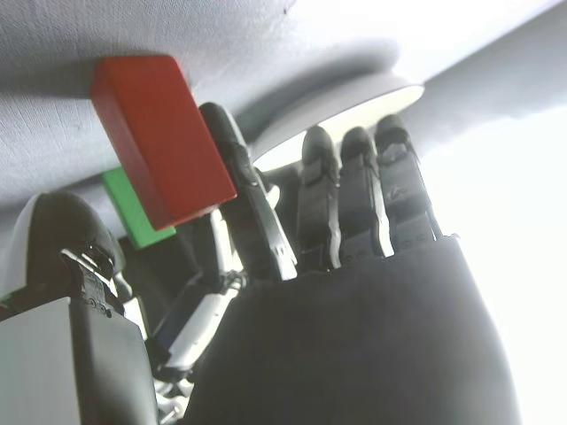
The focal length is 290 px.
> From this vantage point, how far off is the spot at pixel column 197, row 205?
(A) 4 in
(B) 1 in
(C) 2 in
A
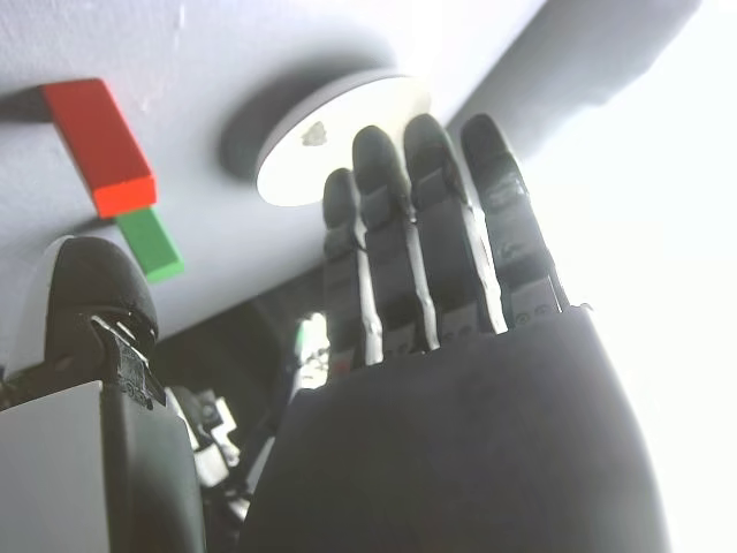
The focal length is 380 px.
> From this vantage point, how far off is the spot at pixel column 310, row 90?
(A) 11 in
(B) 23 in
(C) 46 in
A
